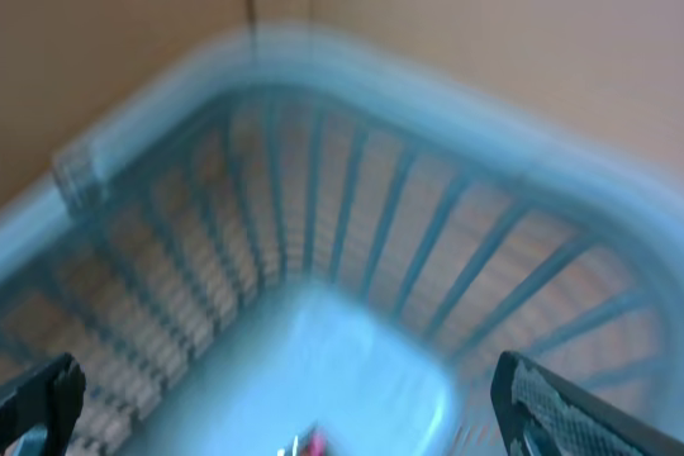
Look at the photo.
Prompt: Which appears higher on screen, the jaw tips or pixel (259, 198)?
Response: pixel (259, 198)

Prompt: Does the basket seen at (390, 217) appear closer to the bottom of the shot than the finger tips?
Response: no

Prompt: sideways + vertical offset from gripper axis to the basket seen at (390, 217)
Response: 7.6 cm to the right; 5.4 cm down

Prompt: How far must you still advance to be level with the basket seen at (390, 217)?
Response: 20.6 cm

